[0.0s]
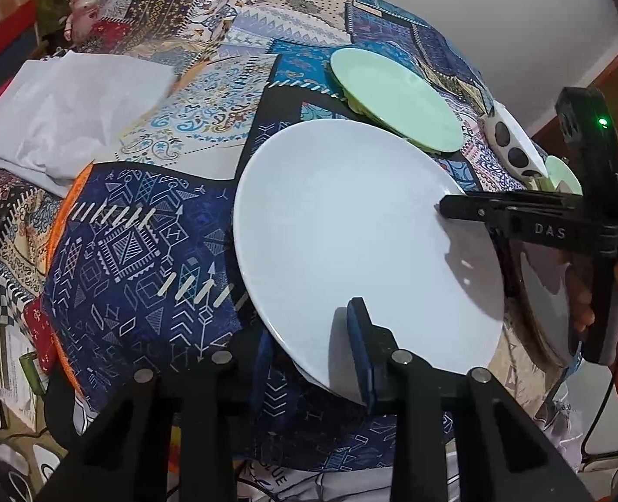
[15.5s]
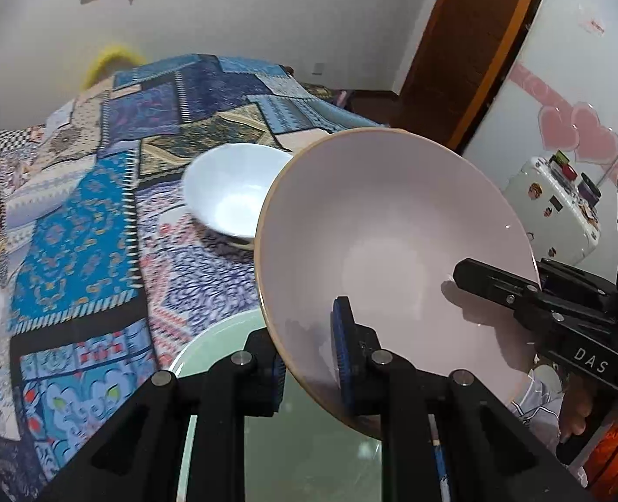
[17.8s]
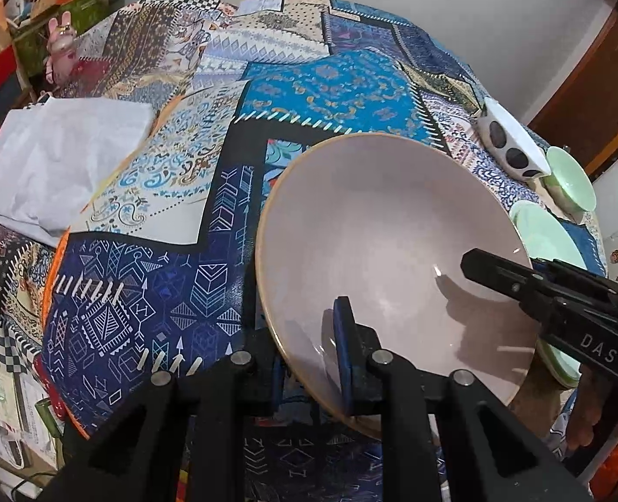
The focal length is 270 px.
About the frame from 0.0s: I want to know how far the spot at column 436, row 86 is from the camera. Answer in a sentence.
The camera is 12.7 inches from the spot at column 436, row 86.
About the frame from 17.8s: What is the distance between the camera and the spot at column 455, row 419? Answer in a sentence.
The spot at column 455, row 419 sits about 2.1 inches away.
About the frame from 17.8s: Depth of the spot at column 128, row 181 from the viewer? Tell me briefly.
Roughly 6.9 inches.
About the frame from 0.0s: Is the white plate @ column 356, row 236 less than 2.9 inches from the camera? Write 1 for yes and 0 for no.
0
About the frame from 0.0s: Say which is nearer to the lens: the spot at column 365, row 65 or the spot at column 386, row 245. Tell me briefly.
The spot at column 386, row 245, it seems.
